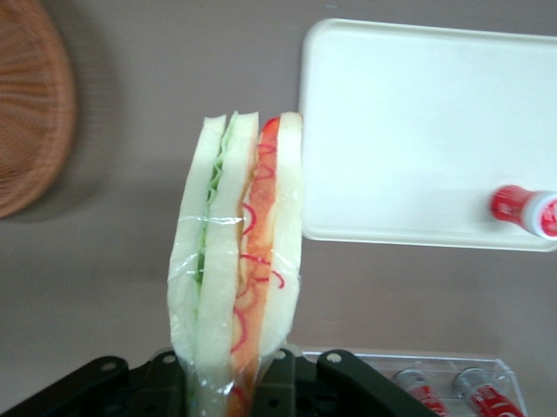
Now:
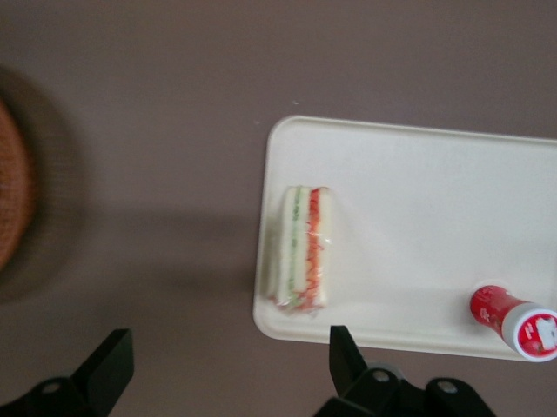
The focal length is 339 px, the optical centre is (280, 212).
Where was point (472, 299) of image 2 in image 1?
[491, 197]
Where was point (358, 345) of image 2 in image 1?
[387, 244]
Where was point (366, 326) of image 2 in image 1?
[393, 226]
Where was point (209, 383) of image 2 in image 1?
hidden
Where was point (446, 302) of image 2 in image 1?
[467, 201]
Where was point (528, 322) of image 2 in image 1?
[547, 206]
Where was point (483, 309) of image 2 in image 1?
[503, 204]
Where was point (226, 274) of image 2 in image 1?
hidden
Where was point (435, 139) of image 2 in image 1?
[465, 42]
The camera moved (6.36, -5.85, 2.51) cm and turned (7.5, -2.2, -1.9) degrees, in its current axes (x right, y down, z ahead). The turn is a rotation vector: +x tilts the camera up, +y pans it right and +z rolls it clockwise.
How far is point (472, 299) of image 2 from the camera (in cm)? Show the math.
In image 1: (491, 197)
Lens distortion: small
Without the rotation = (491, 197) rotated by (-7.5, 2.2, 1.9) degrees = (510, 249)
Disparity in y = 249 - 299 = -50 px
Pixels from centre = 249 - 212 = 37 px
Depth = (focal length * move down - pixels from centre * move ahead) / disparity = (339 * (-5.85) - 37 * 2.51) / (-50) = (-1983.15 - 92.87) / (-50) = -2076.02 / (-50) = 41.5 cm
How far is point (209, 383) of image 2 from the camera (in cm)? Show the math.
In image 1: hidden, so can't triangulate
Depth by eye ≈ 42.9 cm
